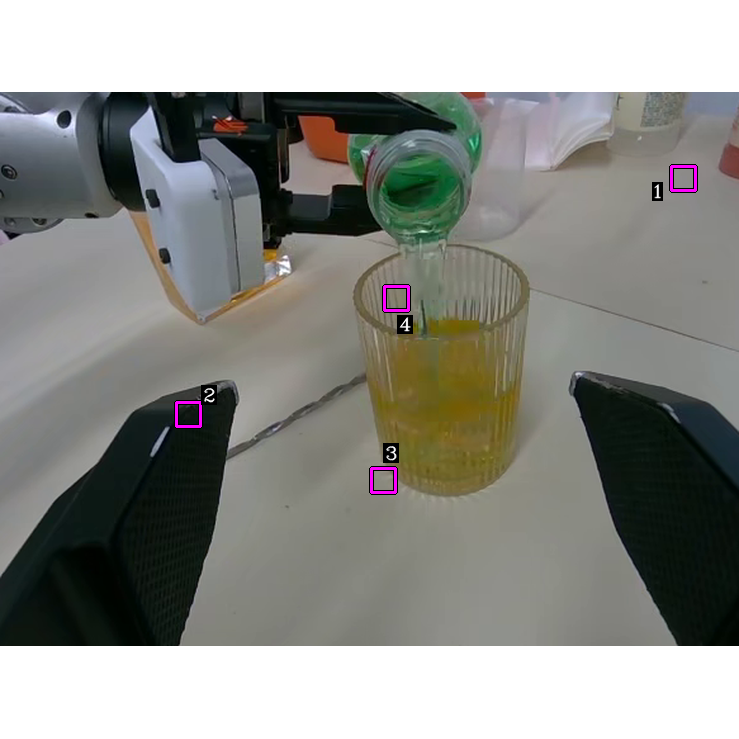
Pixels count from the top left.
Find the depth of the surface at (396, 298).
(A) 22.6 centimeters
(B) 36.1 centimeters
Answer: A
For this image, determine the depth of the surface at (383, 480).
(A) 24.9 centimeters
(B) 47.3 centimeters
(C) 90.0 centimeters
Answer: A
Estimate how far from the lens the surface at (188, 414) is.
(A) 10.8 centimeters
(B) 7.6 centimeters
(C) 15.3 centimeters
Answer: B
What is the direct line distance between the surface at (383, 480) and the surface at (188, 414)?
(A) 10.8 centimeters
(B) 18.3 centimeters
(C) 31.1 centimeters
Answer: B
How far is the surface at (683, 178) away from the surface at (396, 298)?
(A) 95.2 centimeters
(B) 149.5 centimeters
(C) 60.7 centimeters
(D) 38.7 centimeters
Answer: D
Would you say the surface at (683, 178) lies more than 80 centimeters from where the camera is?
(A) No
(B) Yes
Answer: A
